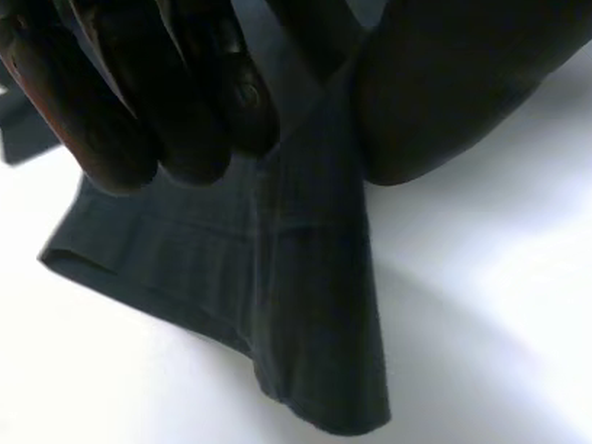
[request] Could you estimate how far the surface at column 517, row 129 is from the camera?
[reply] The z-distance from the camera to the surface at column 517, row 129 is 0.229m.
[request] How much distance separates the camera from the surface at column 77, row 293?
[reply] The distance between the lens and the surface at column 77, row 293 is 0.281m.
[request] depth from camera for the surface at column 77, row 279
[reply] The z-distance from the camera to the surface at column 77, row 279 is 0.275m.
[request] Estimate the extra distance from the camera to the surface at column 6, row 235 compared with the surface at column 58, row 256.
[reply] The extra depth of the surface at column 6, row 235 over the surface at column 58, row 256 is 0.044m.
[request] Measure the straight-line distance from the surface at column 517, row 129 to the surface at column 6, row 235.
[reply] As the crow flies, the surface at column 517, row 129 to the surface at column 6, row 235 is 0.279m.
